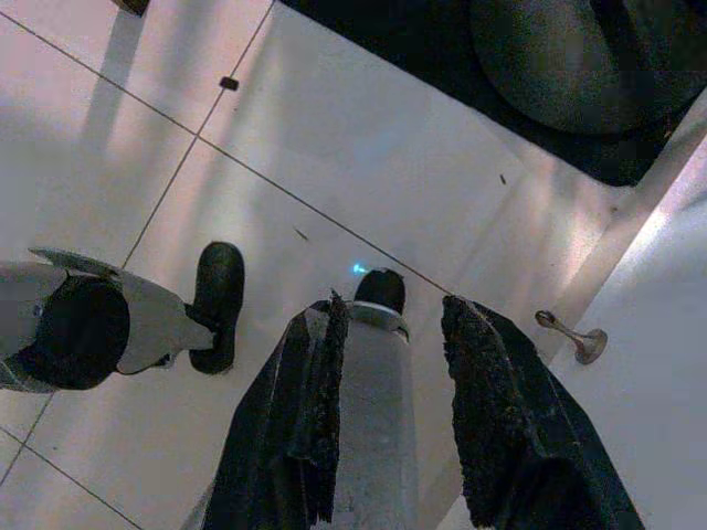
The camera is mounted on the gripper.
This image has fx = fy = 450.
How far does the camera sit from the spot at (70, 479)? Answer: About 72.6 centimetres from the camera.
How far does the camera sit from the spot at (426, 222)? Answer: About 64.8 centimetres from the camera.
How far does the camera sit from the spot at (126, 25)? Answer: About 71.2 centimetres from the camera.
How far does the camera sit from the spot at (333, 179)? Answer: About 66.2 centimetres from the camera.
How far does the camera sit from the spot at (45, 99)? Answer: About 71.8 centimetres from the camera.
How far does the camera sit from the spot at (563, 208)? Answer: About 62.6 centimetres from the camera.
